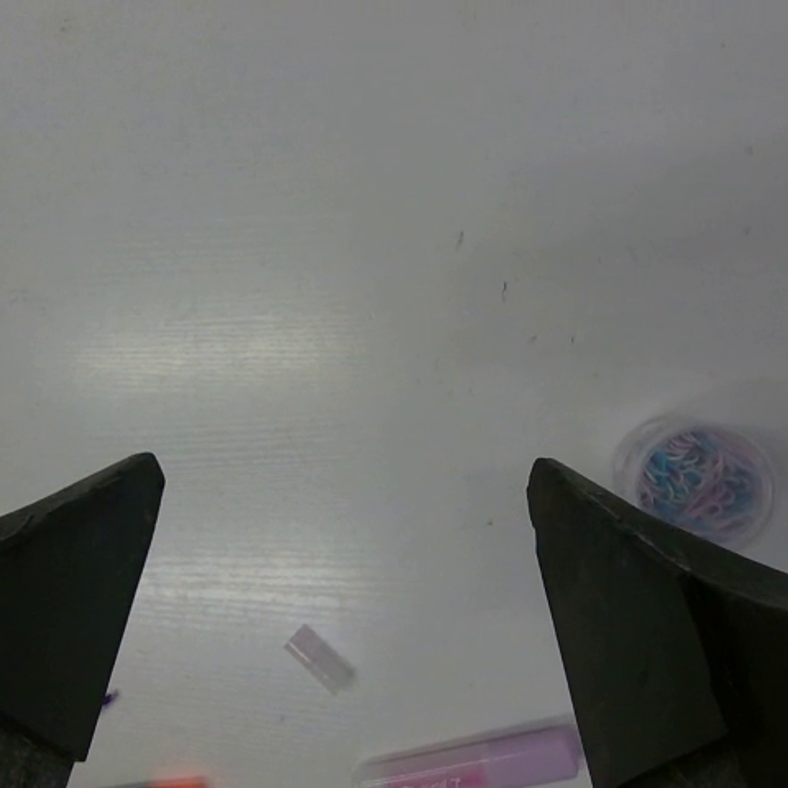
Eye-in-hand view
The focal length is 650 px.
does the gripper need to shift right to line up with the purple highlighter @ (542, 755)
yes
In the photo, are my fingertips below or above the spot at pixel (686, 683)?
above
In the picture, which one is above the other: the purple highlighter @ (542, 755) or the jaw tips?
the jaw tips
